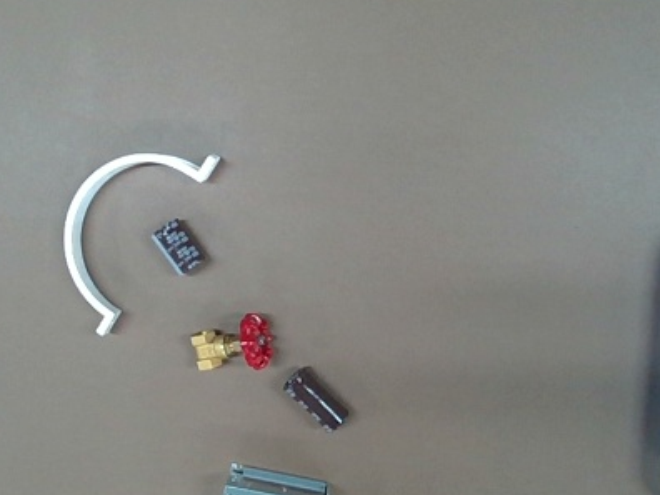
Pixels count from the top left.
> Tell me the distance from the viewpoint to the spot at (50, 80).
59.8 cm
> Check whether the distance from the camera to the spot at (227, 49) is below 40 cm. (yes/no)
no
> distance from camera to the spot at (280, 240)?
60.9 cm
